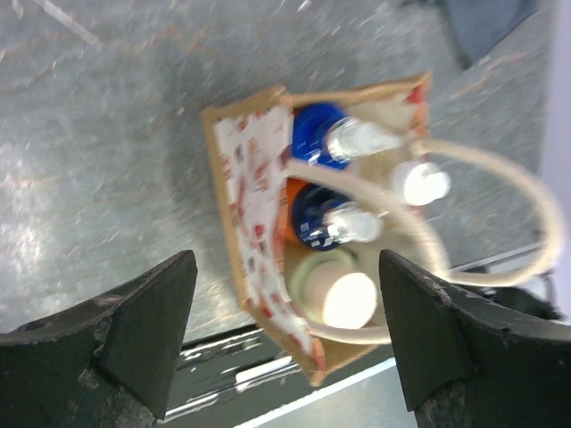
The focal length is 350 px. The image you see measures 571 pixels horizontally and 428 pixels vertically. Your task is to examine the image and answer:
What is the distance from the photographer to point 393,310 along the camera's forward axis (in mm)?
129

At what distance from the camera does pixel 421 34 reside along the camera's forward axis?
45.3 cm

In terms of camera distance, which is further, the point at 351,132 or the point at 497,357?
the point at 351,132

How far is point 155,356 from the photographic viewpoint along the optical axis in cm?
10.8

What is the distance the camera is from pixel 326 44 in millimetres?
390

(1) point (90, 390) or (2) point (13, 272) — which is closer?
(1) point (90, 390)

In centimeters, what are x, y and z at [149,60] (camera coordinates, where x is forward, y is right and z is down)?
(30.9, -12.7, -13.7)

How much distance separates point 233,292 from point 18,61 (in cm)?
27.9

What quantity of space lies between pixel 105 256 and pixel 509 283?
0.329 metres

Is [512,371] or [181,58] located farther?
[181,58]

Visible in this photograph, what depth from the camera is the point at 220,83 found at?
0.342 meters

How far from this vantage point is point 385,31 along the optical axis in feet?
1.396

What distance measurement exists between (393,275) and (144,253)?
270 millimetres

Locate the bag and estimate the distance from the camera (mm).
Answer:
(245, 187), 302 mm

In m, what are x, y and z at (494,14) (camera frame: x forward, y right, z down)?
(0.507, 0.300, -0.293)

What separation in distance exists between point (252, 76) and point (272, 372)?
1.119 feet

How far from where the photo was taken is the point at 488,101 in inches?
21.24

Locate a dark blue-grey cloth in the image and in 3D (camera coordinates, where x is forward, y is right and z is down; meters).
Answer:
[486,27], at (0.504, 0.287, -0.273)

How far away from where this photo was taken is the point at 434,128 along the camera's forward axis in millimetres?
492
